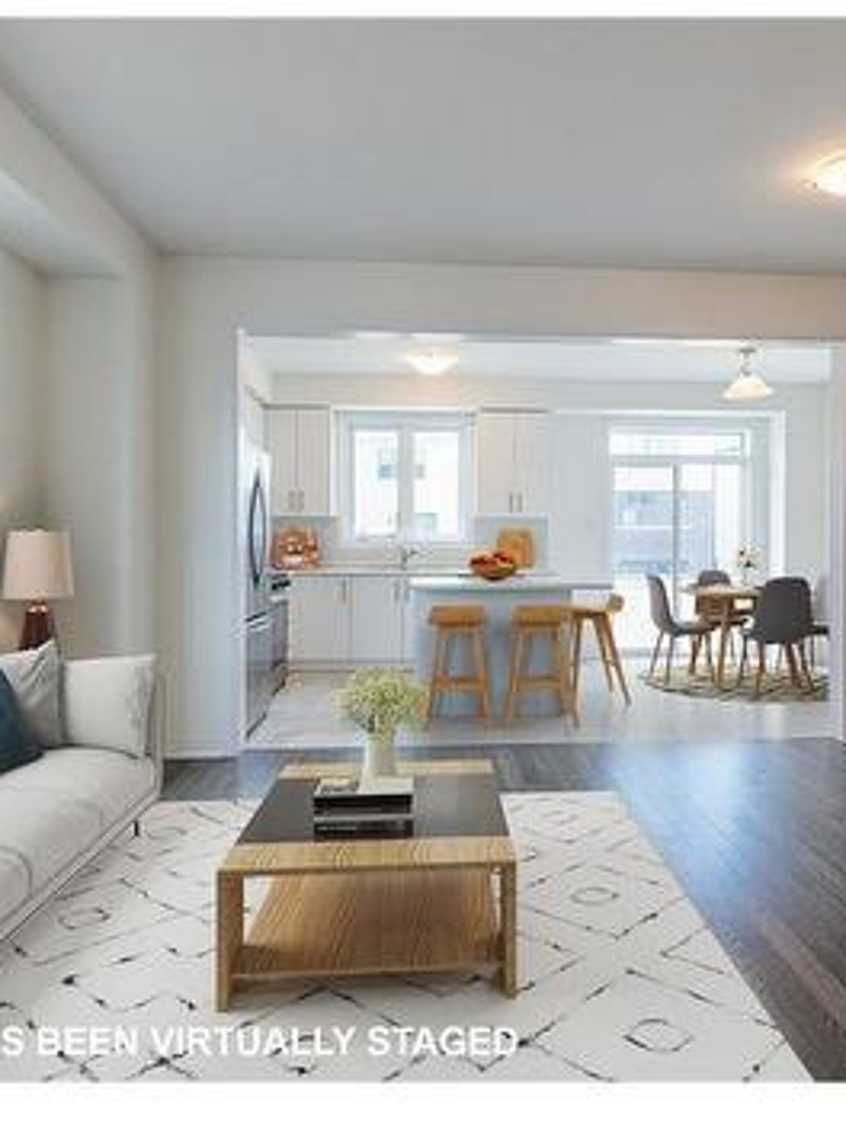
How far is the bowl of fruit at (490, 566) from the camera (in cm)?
601.2
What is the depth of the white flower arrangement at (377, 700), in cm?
281.2
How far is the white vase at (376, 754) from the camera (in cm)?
283.8
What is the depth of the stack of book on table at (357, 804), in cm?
247.1
